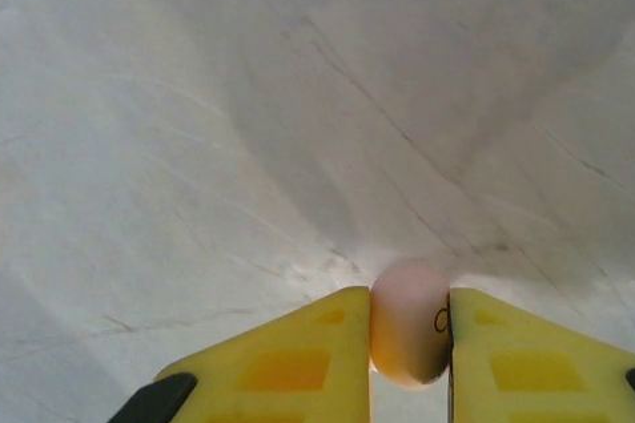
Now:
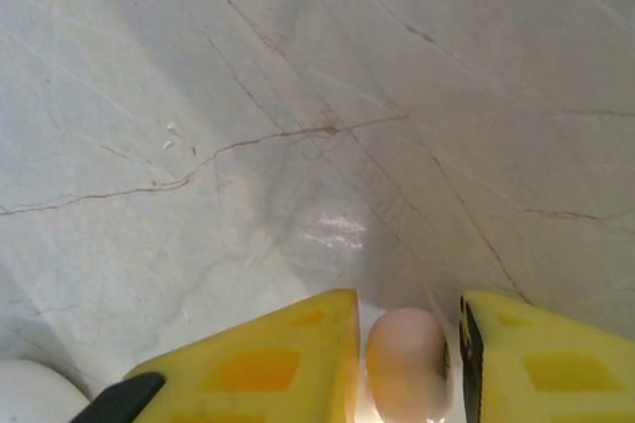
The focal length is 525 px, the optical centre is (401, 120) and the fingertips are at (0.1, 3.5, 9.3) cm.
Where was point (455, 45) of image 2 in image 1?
[625, 178]
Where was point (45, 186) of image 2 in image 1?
[181, 303]
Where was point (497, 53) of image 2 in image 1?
out of view
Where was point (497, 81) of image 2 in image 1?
out of view
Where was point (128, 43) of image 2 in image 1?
[293, 172]
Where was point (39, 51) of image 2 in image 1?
[190, 178]
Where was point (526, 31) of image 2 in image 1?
out of view
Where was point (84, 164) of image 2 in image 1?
[228, 281]
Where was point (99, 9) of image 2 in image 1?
[264, 142]
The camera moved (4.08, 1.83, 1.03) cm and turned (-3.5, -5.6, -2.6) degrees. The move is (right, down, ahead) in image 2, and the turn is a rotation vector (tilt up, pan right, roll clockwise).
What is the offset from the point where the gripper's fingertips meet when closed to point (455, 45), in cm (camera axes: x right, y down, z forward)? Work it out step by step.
In image 1: (625, 178)
Lens distortion: small
Corrected for the turn = (625, 178) rotated by (3.5, 5.6, 2.6) degrees = (685, 159)
Disparity in x = 685 - 455 = 230 px
Pixels from centre = 685 - 401 = 284 px
Depth = (focal length * move right - pixels from centre * move ahead) / disparity = (525 * 4.08 - 284 * 1.03) / 230 = (2142 - 292.52) / 230 = 1849.48 / 230 = 8.0 cm
Right of the camera = (x - centre x) * depth / focal length = (455 - 401) * 8.0 / 525 = 0.8 cm
Down from the camera = (y - centre y) * depth / focal length = (45 - 120) * 8.0 / 525 = -1.1 cm
Offset = (right, down, depth) - fingertips = (0.8, -1.1, 8.0) - (0.1, 3.5, 9.3) = (0.7, -4.6, -1.3) cm
Between the fingers? no
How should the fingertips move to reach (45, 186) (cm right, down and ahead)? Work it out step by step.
In image 1: (181, 303)
Lens distortion: small
Corrected for the turn = (181, 303) rotated by (3.5, 5.6, 2.6) degrees = (236, 254)
Disparity in x = 236 - 45 = 191 px
Pixels from centre = 236 - 401 = -165 px
Depth = (focal length * move right - pixels from centre * move ahead) / disparity = (525 * 4.08 - (-165) * 1.03) / 191 = (2142 - (-169.95)) / 191 = 2311.95 / 191 = 12.1 cm
Right of the camera = (x - centre x) * depth / focal length = (45 - 401) * 12.1 / 525 = -8.2 cm
Down from the camera = (y - centre y) * depth / focal length = (186 - 120) * 12.1 / 525 = 1.5 cm
Offset = (right, down, depth) - fingertips = (-8.2, 1.5, 12.1) - (0.1, 3.5, 9.3) = (-8.3, -2.0, 2.8) cm
Between the fingers? no
